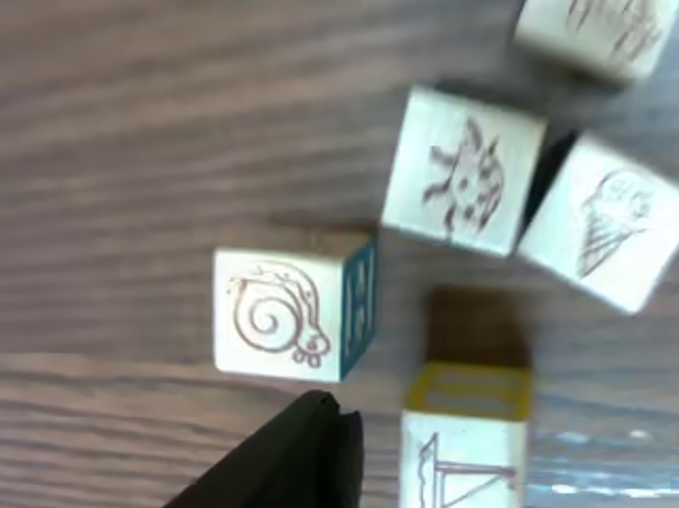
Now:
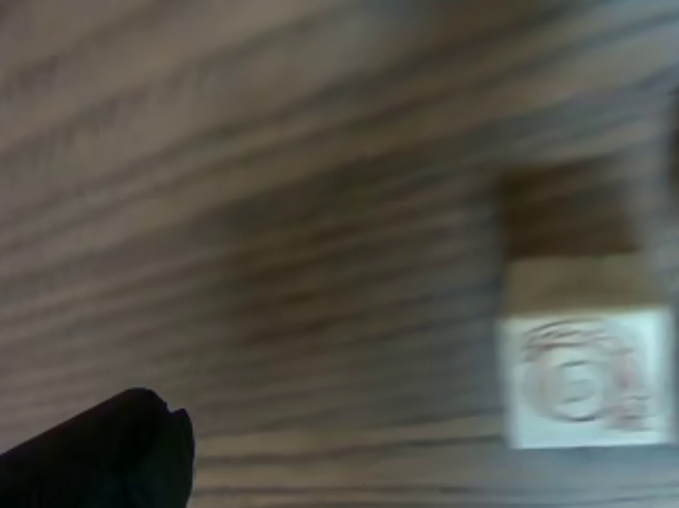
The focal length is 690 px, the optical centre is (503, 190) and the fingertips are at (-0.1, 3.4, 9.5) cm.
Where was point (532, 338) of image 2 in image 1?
[235, 273]
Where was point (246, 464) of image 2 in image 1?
[34, 381]
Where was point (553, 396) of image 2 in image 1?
[250, 326]
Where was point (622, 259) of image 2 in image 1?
[353, 236]
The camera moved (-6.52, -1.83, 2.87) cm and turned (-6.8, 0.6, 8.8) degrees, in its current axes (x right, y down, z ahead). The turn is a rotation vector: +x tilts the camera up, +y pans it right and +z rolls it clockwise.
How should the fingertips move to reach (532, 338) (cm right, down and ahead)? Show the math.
In image 1: (235, 273)
Lens distortion: small
Corrected for the turn = (235, 273) rotated by (6.8, -0.6, -8.8) degrees = (239, 231)
Shift in x = 239 - 532 = -293 px
Pixels from centre = 239 - 503 = -264 px
Depth = (focal length * move right - pixels from centre * move ahead) / shift = (690 * (-6.52) - (-264) * 2.87) / (-293) = (-4498.8 - (-757.68)) / (-293) = -3741.12 / (-293) = 12.8 cm
Right of the camera = (x - centre x) * depth / focal length = (532 - 503) * 12.8 / 690 = 0.5 cm
Down from the camera = (y - centre y) * depth / focal length = (338 - 190) * 12.8 / 690 = 2.7 cm
From the fingertips = (right, down, depth) - fingertips = (0.5, 2.7, 12.8) - (-0.1, 3.4, 9.5) = (0.6, -0.7, 3.3) cm
Between the fingers? no
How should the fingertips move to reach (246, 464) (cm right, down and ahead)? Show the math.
In image 1: (34, 381)
Lens distortion: small
Corrected for the turn = (34, 381) rotated by (6.8, -0.6, -8.8) degrees = (66, 364)
Shift in x = 66 - 246 = -180 px
Pixels from centre = 66 - 503 = -437 px
Depth = (focal length * move right - pixels from centre * move ahead) / shift = (690 * (-6.52) - (-437) * 2.87) / (-180) = (-4498.8 - (-1254.19)) / (-180) = -3244.61 / (-180) = 18.0 cm
Right of the camera = (x - centre x) * depth / focal length = (246 - 503) * 18.0 / 690 = -6.7 cm
Down from the camera = (y - centre y) * depth / focal length = (464 - 190) * 18.0 / 690 = 7.1 cm
From the fingertips = (right, down, depth) - fingertips = (-6.7, 7.1, 18.0) - (-0.1, 3.4, 9.5) = (-6.6, 3.7, 8.5) cm
Between the fingers? no
